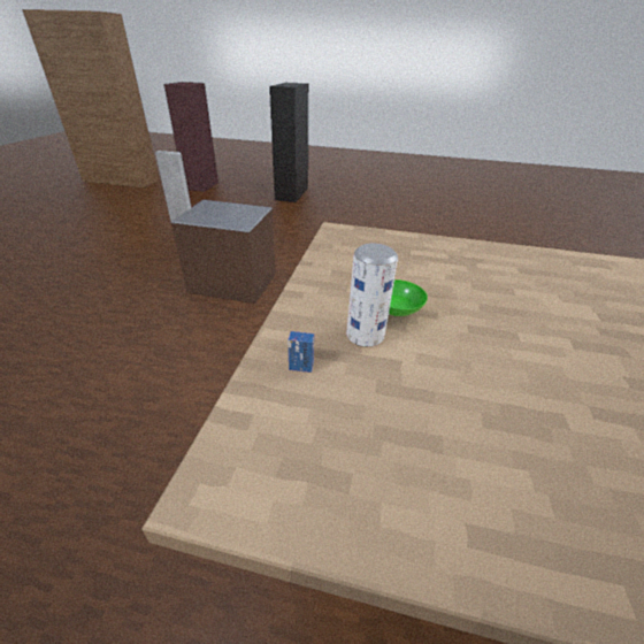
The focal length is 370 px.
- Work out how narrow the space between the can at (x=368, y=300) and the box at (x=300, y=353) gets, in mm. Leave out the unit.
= 66
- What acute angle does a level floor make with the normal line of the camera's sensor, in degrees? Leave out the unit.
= 37
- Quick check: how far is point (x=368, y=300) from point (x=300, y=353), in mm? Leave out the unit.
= 107
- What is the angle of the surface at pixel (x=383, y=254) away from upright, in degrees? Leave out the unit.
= 88
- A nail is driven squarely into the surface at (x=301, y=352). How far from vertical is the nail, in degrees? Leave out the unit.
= 90
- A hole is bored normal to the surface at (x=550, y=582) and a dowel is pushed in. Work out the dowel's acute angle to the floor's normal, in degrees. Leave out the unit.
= 0
